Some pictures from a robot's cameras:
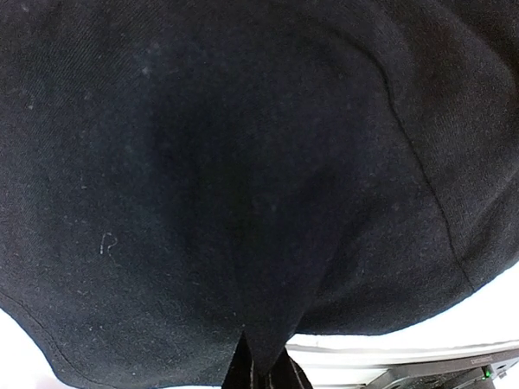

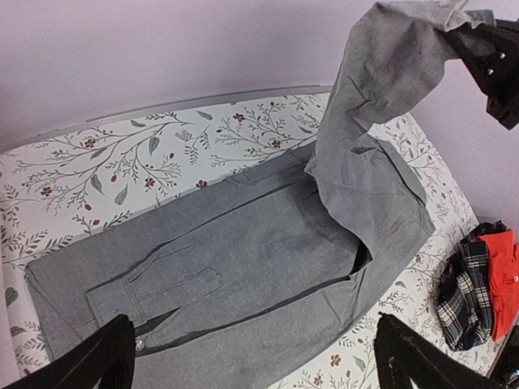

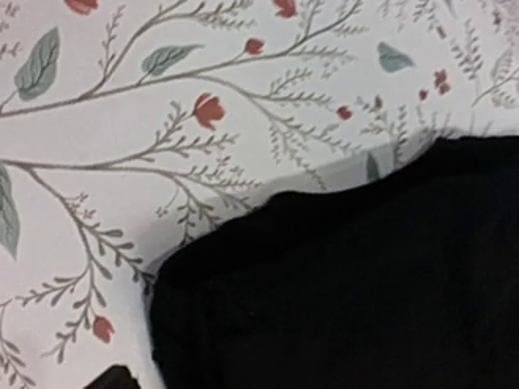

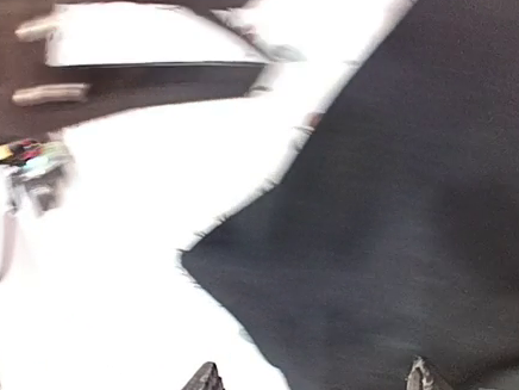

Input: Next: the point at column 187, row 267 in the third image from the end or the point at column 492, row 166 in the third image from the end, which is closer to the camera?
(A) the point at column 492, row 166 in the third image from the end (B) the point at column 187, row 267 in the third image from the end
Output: B
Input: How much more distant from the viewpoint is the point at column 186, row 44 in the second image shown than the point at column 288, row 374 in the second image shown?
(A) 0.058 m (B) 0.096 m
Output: A
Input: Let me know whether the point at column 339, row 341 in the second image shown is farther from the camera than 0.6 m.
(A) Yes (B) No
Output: B
